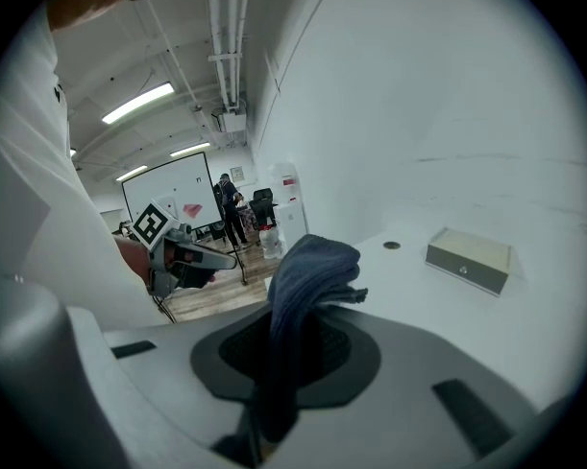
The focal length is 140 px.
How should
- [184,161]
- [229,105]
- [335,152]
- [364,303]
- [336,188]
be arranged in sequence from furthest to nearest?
[229,105]
[184,161]
[336,188]
[335,152]
[364,303]

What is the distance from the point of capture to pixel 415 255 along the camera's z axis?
15.78 inches

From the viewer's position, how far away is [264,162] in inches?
109.00

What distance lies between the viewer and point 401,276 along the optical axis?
0.345 meters

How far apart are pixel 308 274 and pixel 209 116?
3.991 metres

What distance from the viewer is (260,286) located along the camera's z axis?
5.349ft

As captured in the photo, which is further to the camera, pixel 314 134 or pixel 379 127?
pixel 314 134

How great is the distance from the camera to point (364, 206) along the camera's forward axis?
2.389ft

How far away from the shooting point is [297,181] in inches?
59.68

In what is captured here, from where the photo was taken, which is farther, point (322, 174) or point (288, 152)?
point (288, 152)

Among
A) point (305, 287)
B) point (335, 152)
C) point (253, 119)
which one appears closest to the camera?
point (305, 287)

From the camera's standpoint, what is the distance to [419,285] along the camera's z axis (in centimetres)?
29.5

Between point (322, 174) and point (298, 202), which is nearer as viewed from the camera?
point (322, 174)

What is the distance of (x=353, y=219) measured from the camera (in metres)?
0.854

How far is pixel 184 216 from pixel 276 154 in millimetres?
1473

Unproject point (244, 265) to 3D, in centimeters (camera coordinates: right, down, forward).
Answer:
(-77.0, 48.8, 218.6)

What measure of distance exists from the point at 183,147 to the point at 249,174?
2284 mm

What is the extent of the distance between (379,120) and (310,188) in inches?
33.26

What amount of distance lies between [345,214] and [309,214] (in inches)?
23.51

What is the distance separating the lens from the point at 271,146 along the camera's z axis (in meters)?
2.007

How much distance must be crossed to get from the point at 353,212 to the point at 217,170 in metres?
4.888

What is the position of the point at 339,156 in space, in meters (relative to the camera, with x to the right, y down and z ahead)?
(0.277, -0.462, 0.780)

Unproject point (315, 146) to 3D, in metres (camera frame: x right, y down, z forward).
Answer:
(0.169, -0.660, 0.974)
